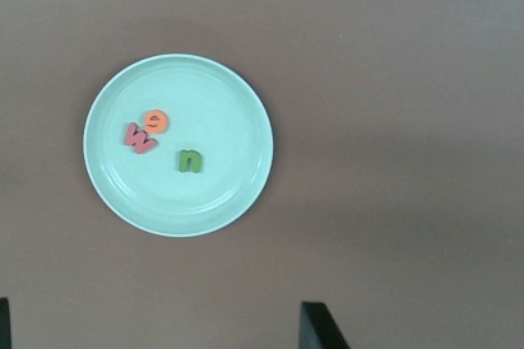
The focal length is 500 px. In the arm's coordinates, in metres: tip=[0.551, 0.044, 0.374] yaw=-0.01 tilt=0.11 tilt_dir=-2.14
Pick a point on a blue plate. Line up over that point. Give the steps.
Blue plate: at (218, 119)
Going straight down, the gripper lands at: (199, 115)
Error right in the image ≈ 0.021 m
Error up in the image ≈ -0.005 m
Image right, in the arm's axes = (cos(yaw), sin(yaw)) = (cos(-0.01), sin(-0.01)) = (1.000, -0.010)
Image up, in the arm's axes = (-sin(yaw), cos(yaw)) = (0.010, 1.000)
Move = error right × image right + error up × image up = 0.021 × (1.000, -0.010) + (-0.005) × (0.010, 1.000) = (0.021, -0.005) m
Target = tip + move = (0.551, 0.044) + (0.021, -0.005) = (0.572, 0.039) m
Distance to move = √(0.021² + (-0.005)²) = 0.022 m
Already lined up (within 0.02 m)? 0.022 ≥ 0.02, so no
